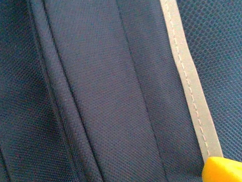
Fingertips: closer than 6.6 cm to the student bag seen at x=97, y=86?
Yes

